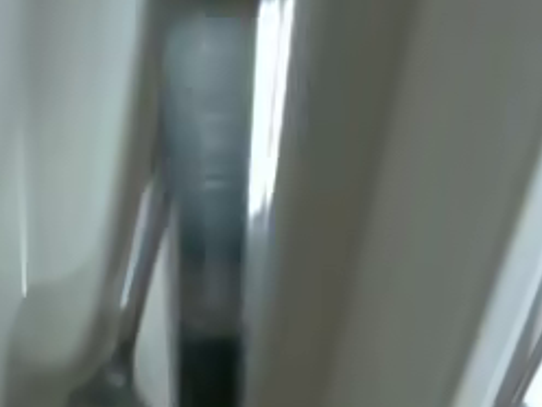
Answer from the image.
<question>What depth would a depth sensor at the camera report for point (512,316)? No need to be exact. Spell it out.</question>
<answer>One hundred nine millimetres</answer>
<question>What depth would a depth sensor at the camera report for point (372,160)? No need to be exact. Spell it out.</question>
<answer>One hundred forty-four millimetres</answer>
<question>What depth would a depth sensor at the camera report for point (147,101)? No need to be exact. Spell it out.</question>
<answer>One hundred forty-one millimetres</answer>
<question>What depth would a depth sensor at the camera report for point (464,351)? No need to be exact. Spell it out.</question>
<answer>One hundred fourteen millimetres</answer>
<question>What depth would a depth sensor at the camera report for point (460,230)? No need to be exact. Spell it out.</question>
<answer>One hundred eighteen millimetres</answer>
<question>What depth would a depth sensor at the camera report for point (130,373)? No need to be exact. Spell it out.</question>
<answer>One hundred sixty-eight millimetres</answer>
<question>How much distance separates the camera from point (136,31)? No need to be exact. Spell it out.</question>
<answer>One hundred thirty-six millimetres</answer>
